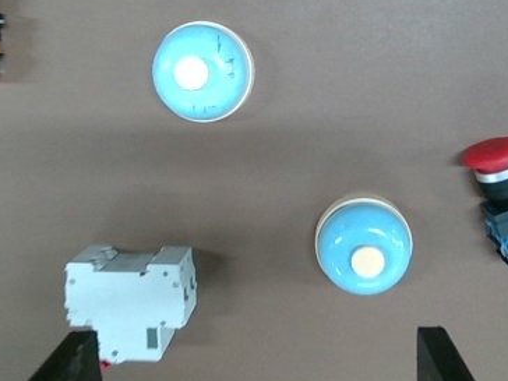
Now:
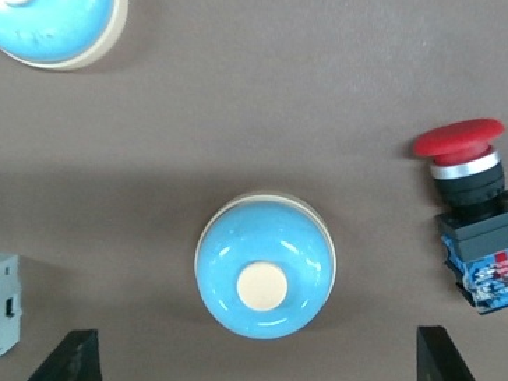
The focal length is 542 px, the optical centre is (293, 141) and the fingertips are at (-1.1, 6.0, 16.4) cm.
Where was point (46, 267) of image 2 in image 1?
[210, 253]
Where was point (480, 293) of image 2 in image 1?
out of view
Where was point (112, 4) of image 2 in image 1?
[248, 77]
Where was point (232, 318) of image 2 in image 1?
[346, 282]
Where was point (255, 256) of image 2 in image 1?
[360, 242]
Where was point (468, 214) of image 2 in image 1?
[502, 205]
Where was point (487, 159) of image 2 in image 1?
out of view
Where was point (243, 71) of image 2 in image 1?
[338, 112]
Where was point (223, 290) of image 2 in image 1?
[340, 264]
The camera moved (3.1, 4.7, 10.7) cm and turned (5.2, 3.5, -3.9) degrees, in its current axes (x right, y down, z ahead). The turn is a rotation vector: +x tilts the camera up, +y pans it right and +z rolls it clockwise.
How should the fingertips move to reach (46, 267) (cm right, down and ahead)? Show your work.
Same point in image 1: (210, 253)
Lens distortion: small
Without the rotation = (210, 253) rotated by (-5.2, -3.5, 3.9) degrees = (164, 300)
Shift in x = 164 - 46 = 118 px
Pixels from centre = 164 - 293 = -129 px
Depth = (focal length * move right - pixels from centre * move ahead) / shift = (542 * 3.1 - (-129) * 10.7) / 118 = (1680.2 - (-1380.3)) / 118 = 3060.5 / 118 = 25.9 cm
Right of the camera = (x - centre x) * depth / focal length = (46 - 293) * 25.9 / 542 = -11.8 cm
Down from the camera = (y - centre y) * depth / focal length = (267 - 141) * 25.9 / 542 = 6.0 cm
Offset = (right, down, depth) - fingertips = (-11.8, 6.0, 25.9) - (-1.1, 6.0, 16.4) = (-10.7, 0.0, 9.5) cm
If I closed now, would that point be between the fingertips? no
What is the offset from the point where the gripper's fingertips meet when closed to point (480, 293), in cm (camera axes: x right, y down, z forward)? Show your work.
Same point in image 1: out of view, so can't triangulate
Depth by eye ≈ 22.6 cm
Right of the camera = (x - centre x) * depth / focal length = (480 - 293) * 22.6 / 542 = 7.8 cm
Down from the camera = (y - centre y) * depth / focal length = (293 - 141) * 22.6 / 542 = 6.3 cm
Offset = (right, down, depth) - fingertips = (7.8, 6.3, 22.6) - (-1.1, 6.0, 16.4) = (8.9, 0.3, 6.2) cm
If I closed now, would that point be between the fingertips? no
